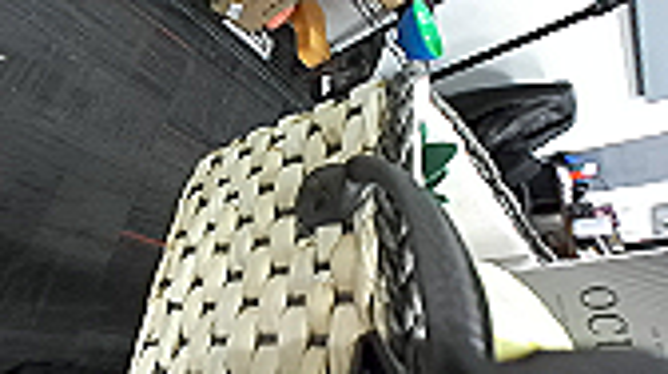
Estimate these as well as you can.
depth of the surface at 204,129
42.5 inches from the camera.
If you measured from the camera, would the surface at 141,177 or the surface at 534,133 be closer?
The surface at 141,177, it seems.
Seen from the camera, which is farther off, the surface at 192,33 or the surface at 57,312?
The surface at 192,33, it's more distant.
